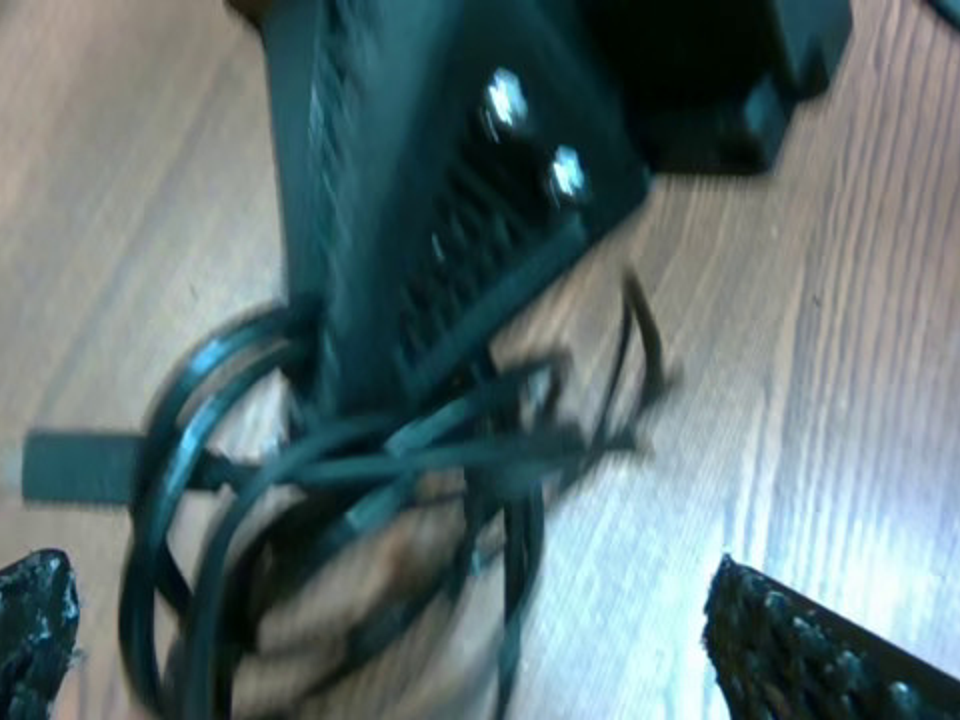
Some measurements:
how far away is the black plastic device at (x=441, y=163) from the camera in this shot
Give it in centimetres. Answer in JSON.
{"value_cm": 9.6}

